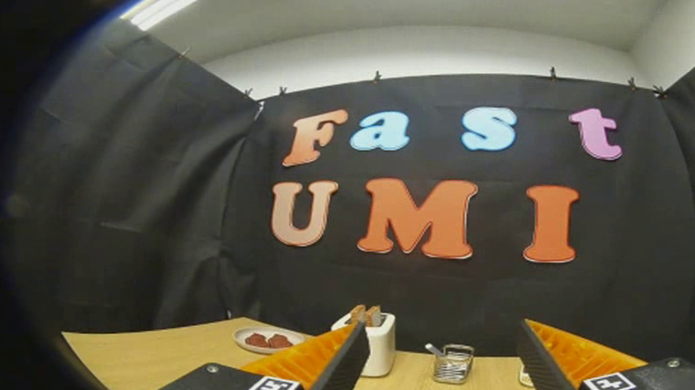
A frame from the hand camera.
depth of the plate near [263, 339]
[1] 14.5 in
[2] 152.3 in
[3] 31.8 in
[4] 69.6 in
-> [3] 31.8 in
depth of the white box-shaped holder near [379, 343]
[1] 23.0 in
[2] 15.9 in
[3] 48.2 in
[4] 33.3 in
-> [1] 23.0 in
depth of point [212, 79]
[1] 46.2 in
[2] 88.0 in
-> [1] 46.2 in
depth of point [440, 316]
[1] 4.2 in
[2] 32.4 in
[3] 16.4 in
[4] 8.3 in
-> [2] 32.4 in
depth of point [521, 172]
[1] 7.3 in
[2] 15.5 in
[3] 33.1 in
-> [3] 33.1 in
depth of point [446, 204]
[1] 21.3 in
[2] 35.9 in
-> [2] 35.9 in
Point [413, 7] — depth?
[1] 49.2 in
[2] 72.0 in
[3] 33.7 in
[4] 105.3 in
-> [2] 72.0 in
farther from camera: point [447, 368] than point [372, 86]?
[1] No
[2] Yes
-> [1] No
